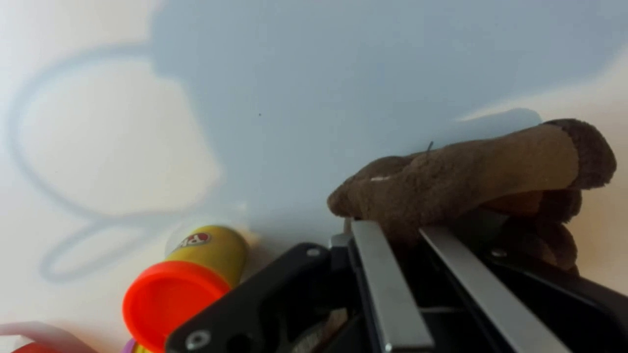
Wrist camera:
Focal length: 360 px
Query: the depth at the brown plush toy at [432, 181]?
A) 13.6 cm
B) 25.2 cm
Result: A
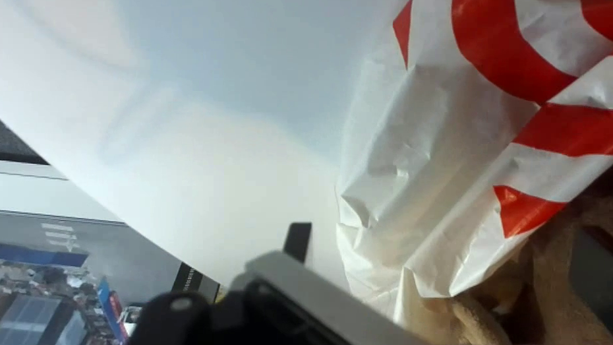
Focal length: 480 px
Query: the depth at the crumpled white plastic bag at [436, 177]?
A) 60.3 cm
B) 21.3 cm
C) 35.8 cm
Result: B
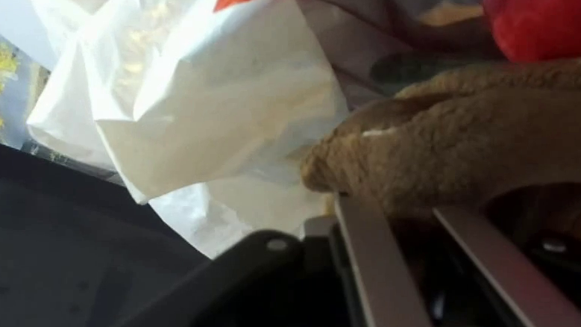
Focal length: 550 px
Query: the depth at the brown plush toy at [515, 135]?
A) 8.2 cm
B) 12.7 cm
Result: B
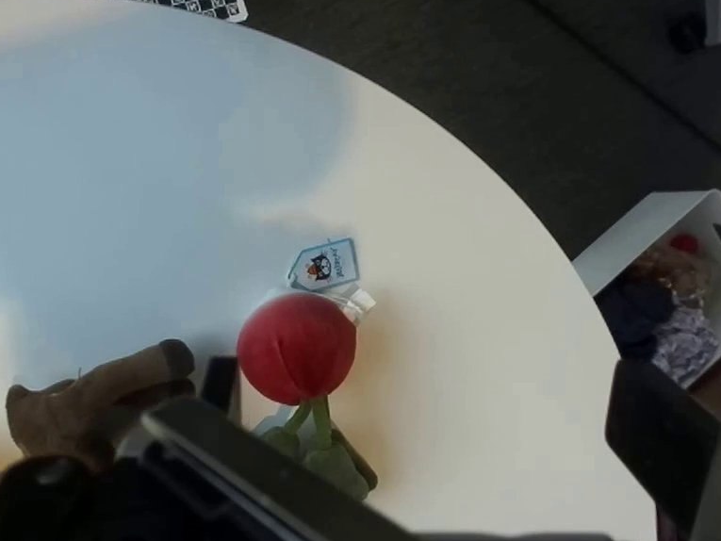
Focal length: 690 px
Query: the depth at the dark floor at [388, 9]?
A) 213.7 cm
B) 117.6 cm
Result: B
